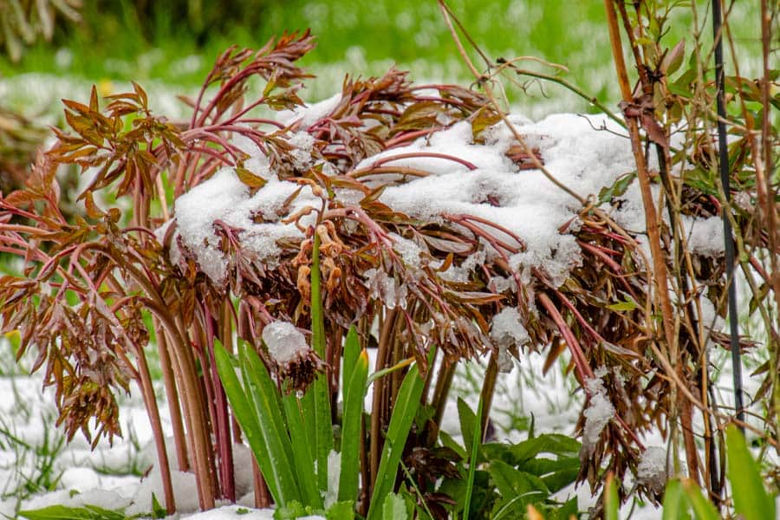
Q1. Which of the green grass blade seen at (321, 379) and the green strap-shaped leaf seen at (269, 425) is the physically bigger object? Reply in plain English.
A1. Of the two objects, the green grass blade seen at (321, 379) and the green strap-shaped leaf seen at (269, 425), the larger is the green grass blade.

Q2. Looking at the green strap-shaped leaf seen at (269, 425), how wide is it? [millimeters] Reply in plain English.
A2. The true width of the green strap-shaped leaf seen at (269, 425) is 22 millimetres.

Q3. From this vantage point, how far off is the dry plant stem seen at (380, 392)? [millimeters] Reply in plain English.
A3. The estimated depth of the dry plant stem seen at (380, 392) from the camera is 1245 millimetres.

